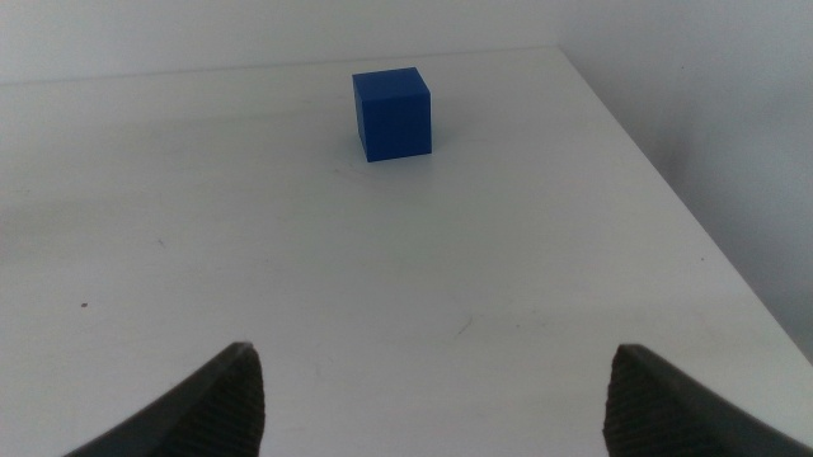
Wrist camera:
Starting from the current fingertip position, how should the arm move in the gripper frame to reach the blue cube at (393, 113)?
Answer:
1.8 cm left, then 0.3 cm up, then 32.8 cm forward.
